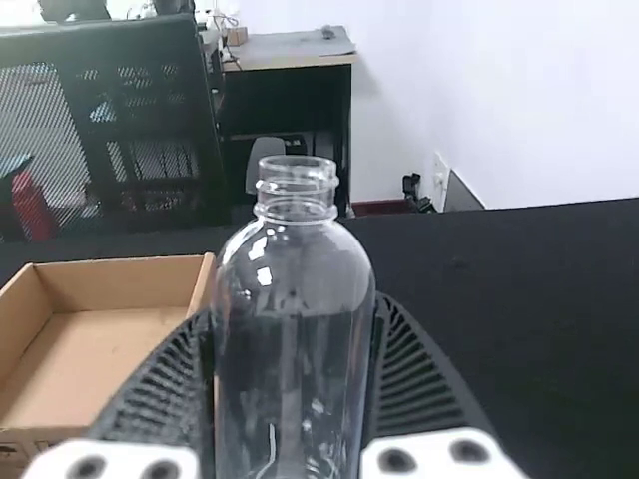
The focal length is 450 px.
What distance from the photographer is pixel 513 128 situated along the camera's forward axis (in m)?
1.04

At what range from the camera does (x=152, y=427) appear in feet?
0.28

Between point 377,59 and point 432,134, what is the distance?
32.9 cm

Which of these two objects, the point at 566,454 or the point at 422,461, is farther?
the point at 566,454

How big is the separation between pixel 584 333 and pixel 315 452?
0.28 meters

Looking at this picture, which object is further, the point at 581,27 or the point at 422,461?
the point at 581,27

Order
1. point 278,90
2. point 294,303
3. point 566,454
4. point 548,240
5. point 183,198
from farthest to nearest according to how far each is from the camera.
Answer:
point 278,90
point 183,198
point 548,240
point 566,454
point 294,303

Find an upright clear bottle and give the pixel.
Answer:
(291, 330)

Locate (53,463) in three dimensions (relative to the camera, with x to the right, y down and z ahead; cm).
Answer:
(-4.2, 3.7, 7.3)

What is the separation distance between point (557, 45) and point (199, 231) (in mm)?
754

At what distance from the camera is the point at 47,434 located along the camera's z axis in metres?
0.25

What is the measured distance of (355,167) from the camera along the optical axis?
71.70 inches

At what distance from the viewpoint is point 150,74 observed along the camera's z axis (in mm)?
610

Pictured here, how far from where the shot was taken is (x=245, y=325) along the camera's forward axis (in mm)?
108

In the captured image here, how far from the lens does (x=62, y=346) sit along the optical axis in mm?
358

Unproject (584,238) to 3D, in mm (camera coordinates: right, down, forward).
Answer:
(252, 3, 423)

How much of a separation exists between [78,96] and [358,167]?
4.261 feet

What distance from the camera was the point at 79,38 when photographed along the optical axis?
58.7 cm
